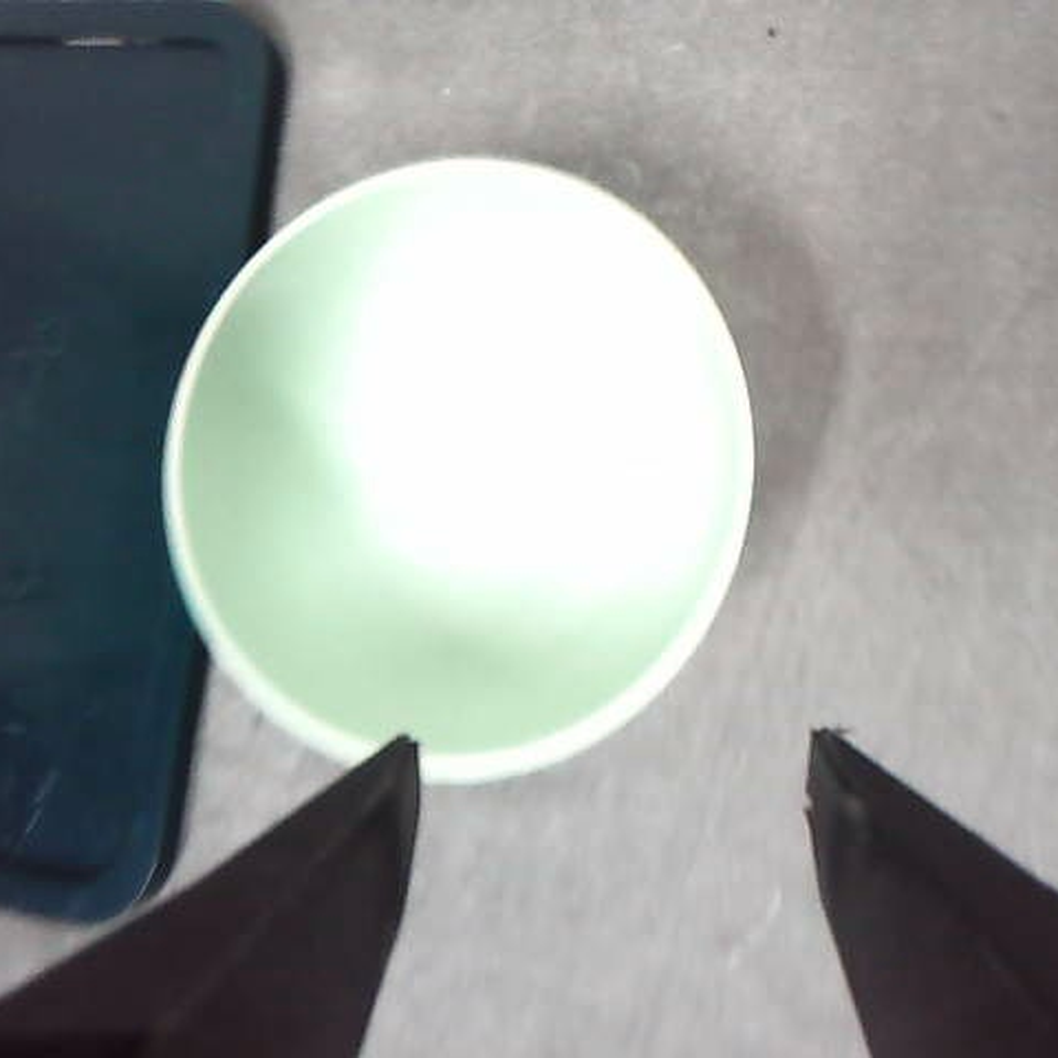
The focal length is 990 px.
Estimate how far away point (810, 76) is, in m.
0.269
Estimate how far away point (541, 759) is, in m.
0.215
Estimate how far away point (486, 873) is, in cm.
27.1
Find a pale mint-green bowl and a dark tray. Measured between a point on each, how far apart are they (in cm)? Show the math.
Pale mint-green bowl: pixel (461, 446), depth ≈ 28.3 cm
Dark tray: pixel (78, 148), depth ≈ 30.5 cm
Offset across the image ≈ 15.1 cm
Depth offset = 30.5 - 28.3 = 2.2 cm
Distance = sqrt(offset across the image^2 + depth offset^2) = sqrt(15.1^2 + 2.2^2) = 15.3 cm
